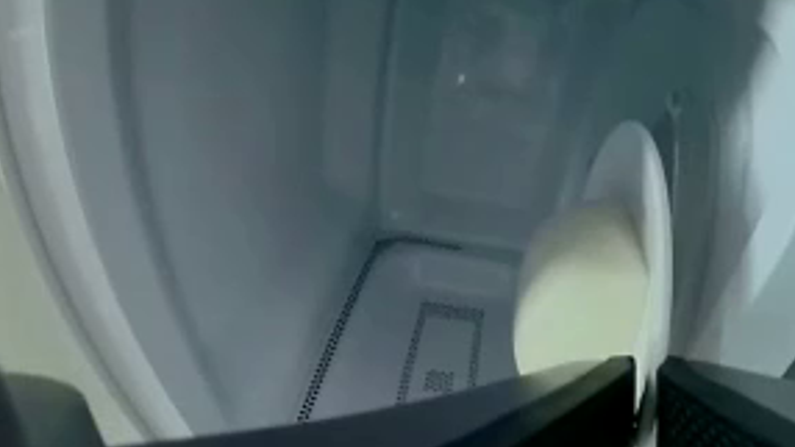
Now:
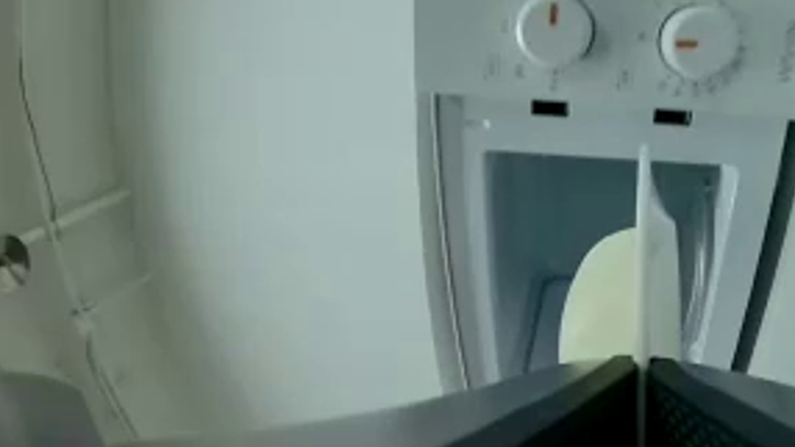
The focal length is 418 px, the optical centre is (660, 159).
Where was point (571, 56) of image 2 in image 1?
out of view
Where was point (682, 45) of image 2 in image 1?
out of view
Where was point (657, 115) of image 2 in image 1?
out of view
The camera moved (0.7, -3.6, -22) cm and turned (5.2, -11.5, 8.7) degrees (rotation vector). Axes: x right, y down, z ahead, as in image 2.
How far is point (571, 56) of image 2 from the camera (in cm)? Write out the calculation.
Match in image 1: out of view, so can't triangulate
Estimated depth ≈ 20.7 cm
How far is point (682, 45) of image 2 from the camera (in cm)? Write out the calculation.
Match in image 1: out of view, so can't triangulate
Estimated depth ≈ 21.1 cm
